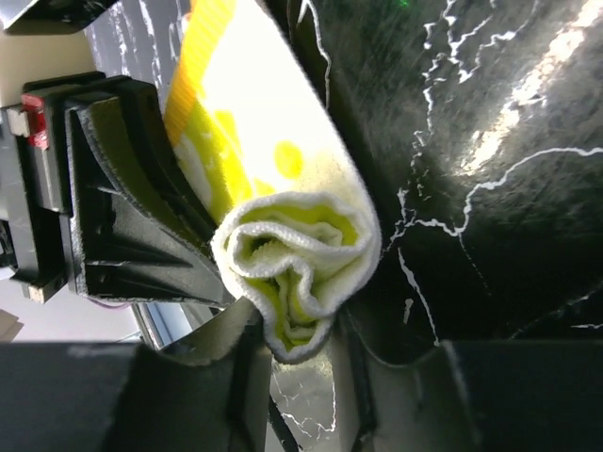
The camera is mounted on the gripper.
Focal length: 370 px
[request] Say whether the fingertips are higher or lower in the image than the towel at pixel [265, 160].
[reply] lower
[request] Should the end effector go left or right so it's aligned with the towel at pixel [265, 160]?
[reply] left
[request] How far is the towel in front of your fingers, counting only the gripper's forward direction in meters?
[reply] 0.032 m
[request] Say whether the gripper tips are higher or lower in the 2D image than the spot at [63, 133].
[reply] lower
